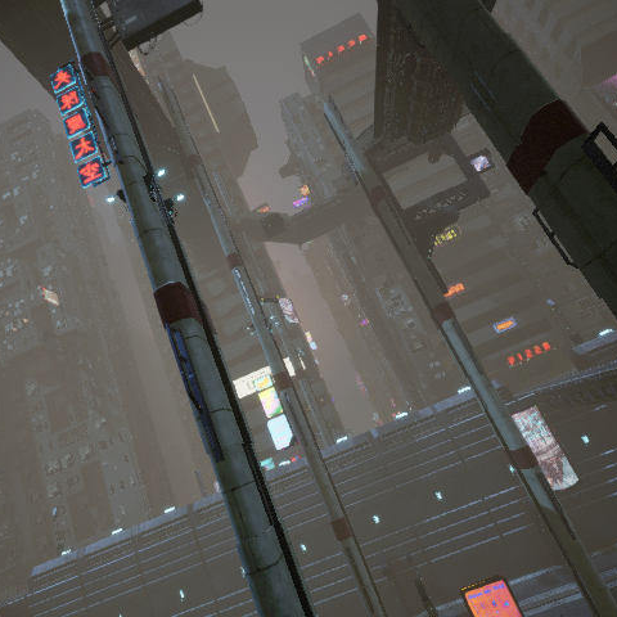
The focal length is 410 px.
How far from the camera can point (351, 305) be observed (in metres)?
74.6

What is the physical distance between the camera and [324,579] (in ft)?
107

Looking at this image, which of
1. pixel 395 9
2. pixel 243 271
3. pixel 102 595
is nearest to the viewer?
pixel 395 9

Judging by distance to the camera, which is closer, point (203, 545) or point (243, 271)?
point (243, 271)

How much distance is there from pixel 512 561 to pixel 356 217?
38378mm

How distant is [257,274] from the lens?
1760 inches

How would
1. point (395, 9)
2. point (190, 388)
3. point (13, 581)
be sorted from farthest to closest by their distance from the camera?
point (13, 581) → point (395, 9) → point (190, 388)

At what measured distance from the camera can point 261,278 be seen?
4449 cm

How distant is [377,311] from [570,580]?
31178 millimetres

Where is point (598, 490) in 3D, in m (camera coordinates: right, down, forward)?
(22.01, 14.05, 32.64)

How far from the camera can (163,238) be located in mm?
11336

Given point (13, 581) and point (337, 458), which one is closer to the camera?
point (337, 458)

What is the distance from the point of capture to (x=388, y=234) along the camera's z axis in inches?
1124

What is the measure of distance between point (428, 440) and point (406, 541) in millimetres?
8357

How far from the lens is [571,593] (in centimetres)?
2683

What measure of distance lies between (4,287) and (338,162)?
2077 inches

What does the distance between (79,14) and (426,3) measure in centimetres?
1143

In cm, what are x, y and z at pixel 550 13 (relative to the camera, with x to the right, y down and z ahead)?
(2924, -3582, 5628)

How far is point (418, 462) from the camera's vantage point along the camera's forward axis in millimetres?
34635

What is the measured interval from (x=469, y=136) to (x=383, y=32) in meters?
42.2

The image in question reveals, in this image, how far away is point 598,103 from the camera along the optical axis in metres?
54.8

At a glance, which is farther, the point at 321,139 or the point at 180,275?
the point at 321,139

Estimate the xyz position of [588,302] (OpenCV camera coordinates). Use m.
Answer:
(31.69, -0.41, 50.41)
